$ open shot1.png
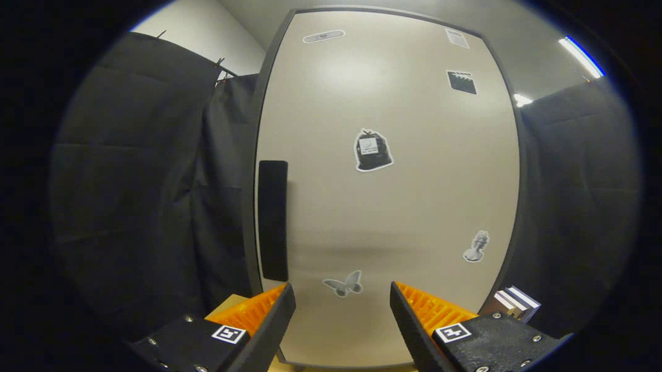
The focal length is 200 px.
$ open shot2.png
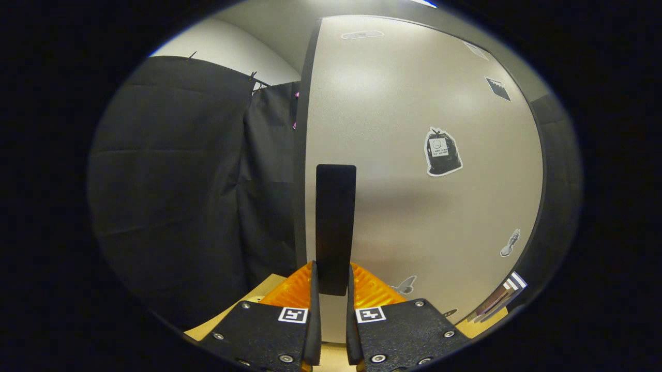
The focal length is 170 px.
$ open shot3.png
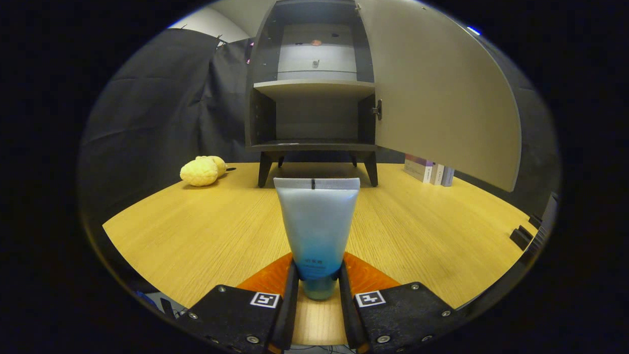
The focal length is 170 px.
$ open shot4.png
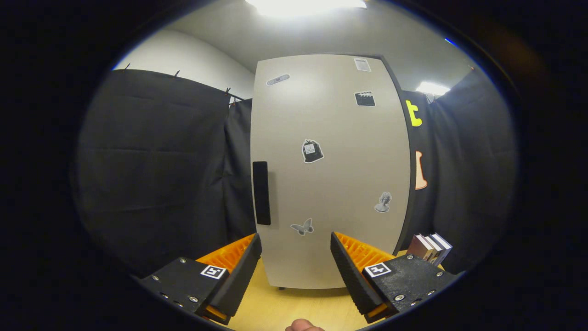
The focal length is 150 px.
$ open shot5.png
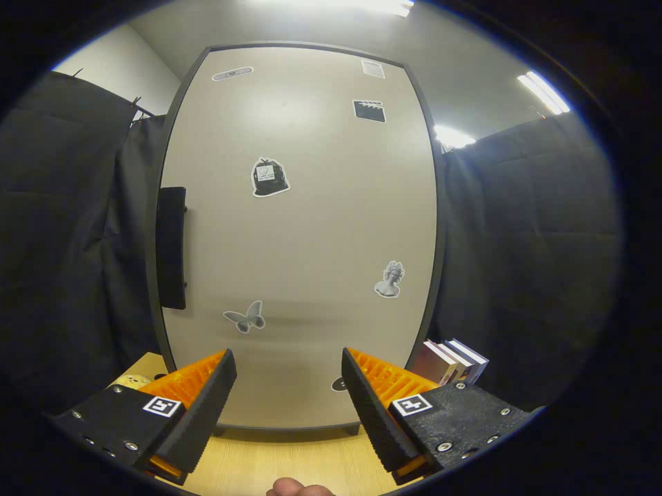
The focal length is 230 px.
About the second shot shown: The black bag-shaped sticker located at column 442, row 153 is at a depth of 13.5 centimeters.
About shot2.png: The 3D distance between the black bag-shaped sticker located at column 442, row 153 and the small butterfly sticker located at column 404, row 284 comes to 17.3 centimeters.
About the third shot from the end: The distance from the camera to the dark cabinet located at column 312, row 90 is 43.9 centimeters.
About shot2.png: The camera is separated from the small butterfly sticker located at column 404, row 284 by 16.3 centimeters.
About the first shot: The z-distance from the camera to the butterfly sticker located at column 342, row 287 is 22.0 centimeters.
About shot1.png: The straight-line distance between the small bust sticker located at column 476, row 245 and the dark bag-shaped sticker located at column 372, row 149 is 19.7 centimeters.
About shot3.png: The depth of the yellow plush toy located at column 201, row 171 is 46.1 centimeters.
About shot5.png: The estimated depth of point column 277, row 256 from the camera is 23.8 centimeters.
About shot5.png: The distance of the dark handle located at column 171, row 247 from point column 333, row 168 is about 19.7 centimeters.
